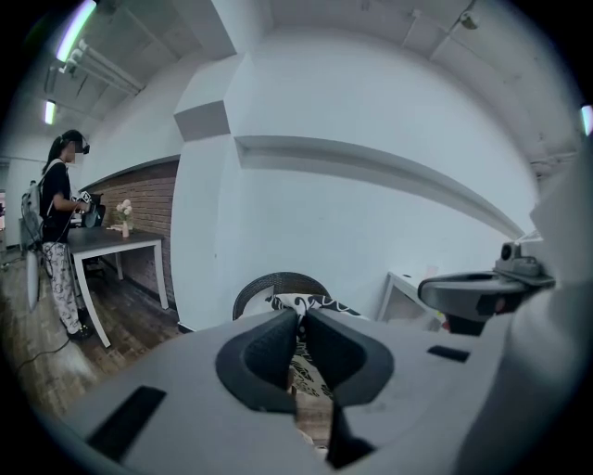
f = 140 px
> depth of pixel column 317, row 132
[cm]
Somewhere near 66.5 cm.
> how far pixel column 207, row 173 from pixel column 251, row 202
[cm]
33.3 cm
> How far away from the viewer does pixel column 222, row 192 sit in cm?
About 73.0 cm.
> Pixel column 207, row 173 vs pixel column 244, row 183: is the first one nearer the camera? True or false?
True.
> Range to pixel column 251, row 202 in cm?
Looks like 88.3 cm.
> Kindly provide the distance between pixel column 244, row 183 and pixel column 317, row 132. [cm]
The distance is about 55.9 cm.
